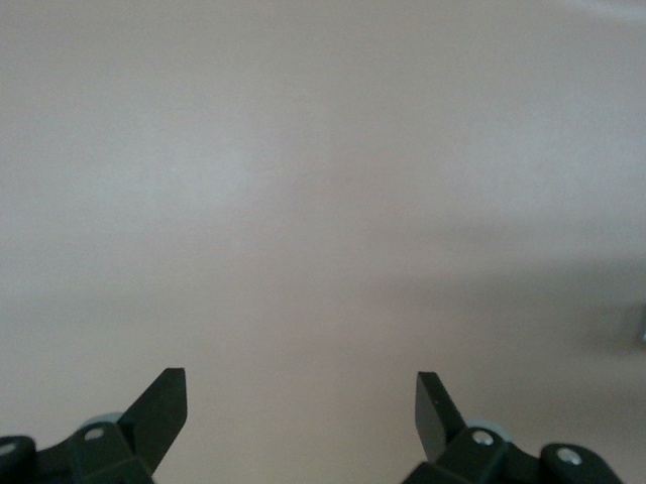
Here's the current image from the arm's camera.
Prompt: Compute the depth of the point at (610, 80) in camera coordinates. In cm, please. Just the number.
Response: 52.8

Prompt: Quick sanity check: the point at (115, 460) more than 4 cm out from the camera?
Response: Yes

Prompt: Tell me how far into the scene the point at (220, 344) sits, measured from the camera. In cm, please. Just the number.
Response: 57.9

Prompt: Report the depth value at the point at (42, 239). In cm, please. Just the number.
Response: 56.8

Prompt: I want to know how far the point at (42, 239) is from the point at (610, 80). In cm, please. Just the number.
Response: 83.2

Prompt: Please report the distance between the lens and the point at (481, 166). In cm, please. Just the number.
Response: 54.4

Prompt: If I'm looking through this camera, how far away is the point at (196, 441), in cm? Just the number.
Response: 59.6

